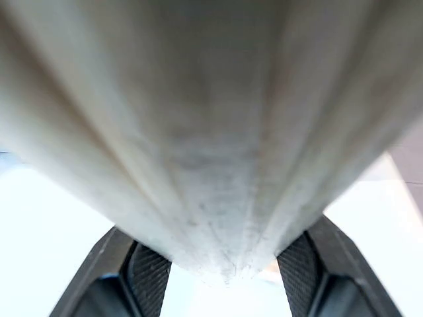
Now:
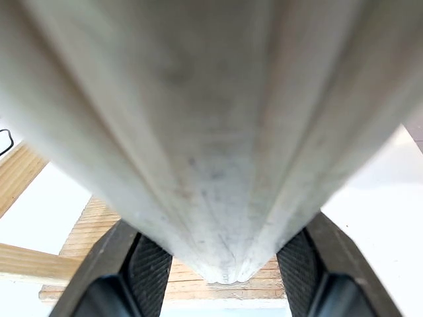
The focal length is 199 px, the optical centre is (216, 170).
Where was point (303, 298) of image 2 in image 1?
on the gripper
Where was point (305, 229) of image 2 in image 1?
on the gripper
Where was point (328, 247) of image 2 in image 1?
on the gripper
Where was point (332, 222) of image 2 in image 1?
on the gripper
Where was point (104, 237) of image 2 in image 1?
on the gripper
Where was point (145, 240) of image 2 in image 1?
on the gripper
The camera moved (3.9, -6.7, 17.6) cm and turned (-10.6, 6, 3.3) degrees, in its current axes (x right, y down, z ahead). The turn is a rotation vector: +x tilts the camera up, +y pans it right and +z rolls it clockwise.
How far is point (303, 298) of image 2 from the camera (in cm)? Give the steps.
In image 1: it moves with the camera, so can't triangulate
Depth: about 6.5 cm
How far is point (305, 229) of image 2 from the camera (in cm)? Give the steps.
In image 1: it moves with the camera, so can't triangulate
Depth: about 6.3 cm
